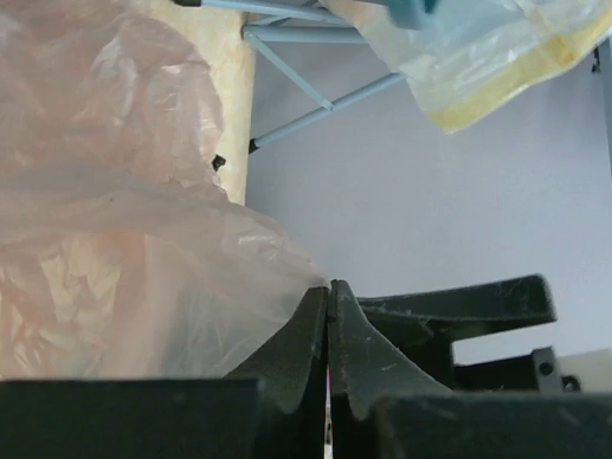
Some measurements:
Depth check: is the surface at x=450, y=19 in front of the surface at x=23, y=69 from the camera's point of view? no
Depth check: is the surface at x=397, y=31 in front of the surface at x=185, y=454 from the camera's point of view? no
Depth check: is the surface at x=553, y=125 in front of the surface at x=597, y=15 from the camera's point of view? no
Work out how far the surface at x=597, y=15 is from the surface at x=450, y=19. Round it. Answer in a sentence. I get 11cm.
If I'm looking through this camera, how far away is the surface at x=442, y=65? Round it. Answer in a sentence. The surface at x=442, y=65 sits about 43cm away.
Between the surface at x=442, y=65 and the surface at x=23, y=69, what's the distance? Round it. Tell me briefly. 32cm or so.
